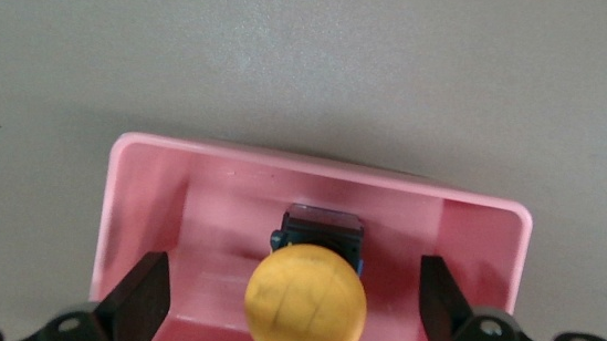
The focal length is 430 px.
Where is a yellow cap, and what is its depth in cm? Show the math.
Position in the image: (305, 297)
Endpoints: (246, 307), (365, 307)
Span in pixels = 365 - 246 = 119 px
Real span ≈ 3.7 cm
Distance from the camera = focal length * real span / span in pixels = 430 * 3.7 / 119 = 13.4 cm
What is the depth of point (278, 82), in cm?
21.2
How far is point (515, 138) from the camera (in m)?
0.22
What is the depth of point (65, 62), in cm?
20.9
